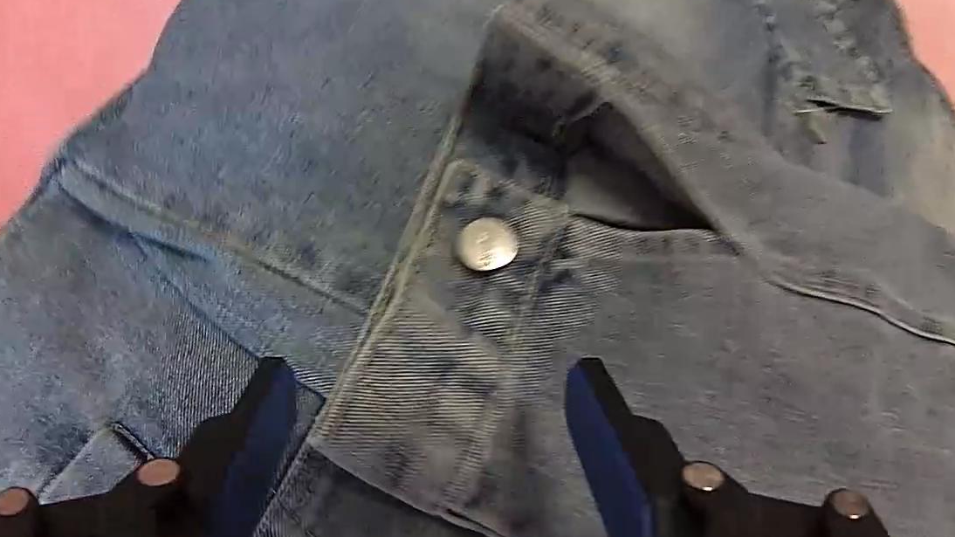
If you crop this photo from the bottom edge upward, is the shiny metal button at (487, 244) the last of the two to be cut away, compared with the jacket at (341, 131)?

no

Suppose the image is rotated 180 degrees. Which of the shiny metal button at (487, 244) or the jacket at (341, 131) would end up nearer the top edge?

the shiny metal button

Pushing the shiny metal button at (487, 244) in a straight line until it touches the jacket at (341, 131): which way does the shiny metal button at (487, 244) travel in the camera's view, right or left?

left

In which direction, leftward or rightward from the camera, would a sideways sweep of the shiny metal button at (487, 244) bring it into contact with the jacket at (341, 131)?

leftward

